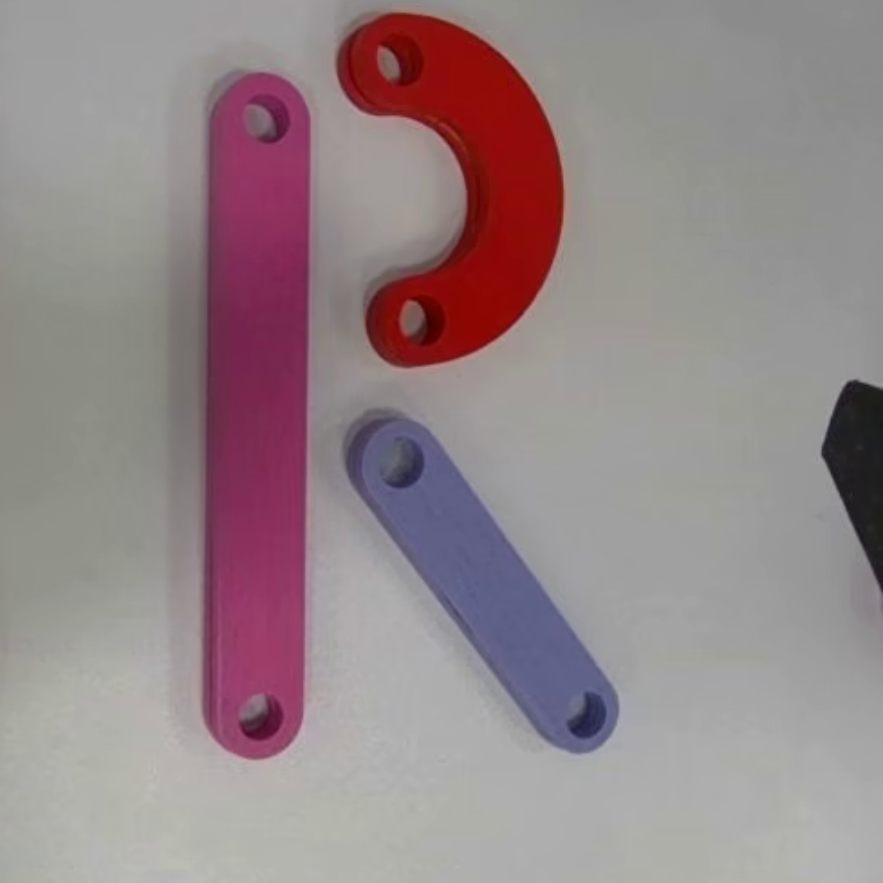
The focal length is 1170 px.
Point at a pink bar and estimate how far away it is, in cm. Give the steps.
Position in the image: (260, 159)
Opposite edges: (255, 757), (260, 74)
Apparent span = √((260 − 255)² + (757 − 74)²) = 683 px
True span ≈ 13.0 cm
Depth = focal length × true span / apparent span = 1170 × 13.0 / 683 = 22.3 cm
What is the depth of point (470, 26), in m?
0.240
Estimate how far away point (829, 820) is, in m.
0.286
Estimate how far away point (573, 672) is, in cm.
24.9
